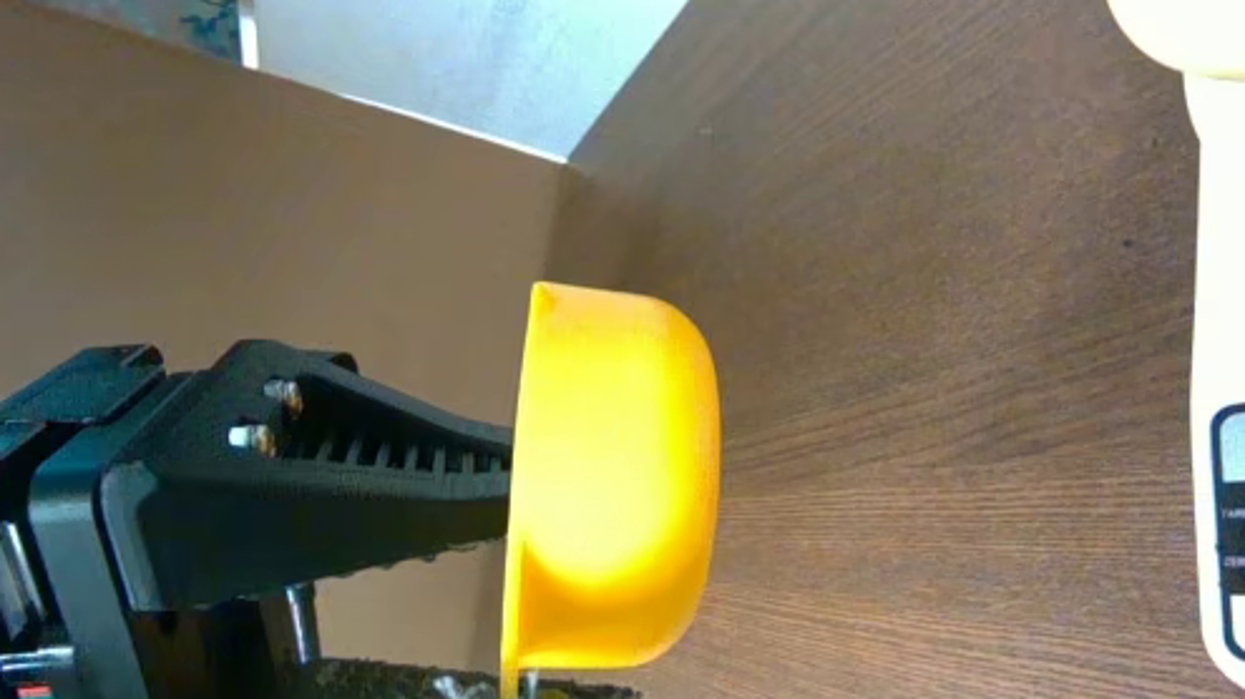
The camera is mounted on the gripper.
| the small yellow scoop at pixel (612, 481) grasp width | 2.4 cm |
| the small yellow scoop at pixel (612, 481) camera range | 9.1 cm |
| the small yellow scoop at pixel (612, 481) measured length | 4.4 cm |
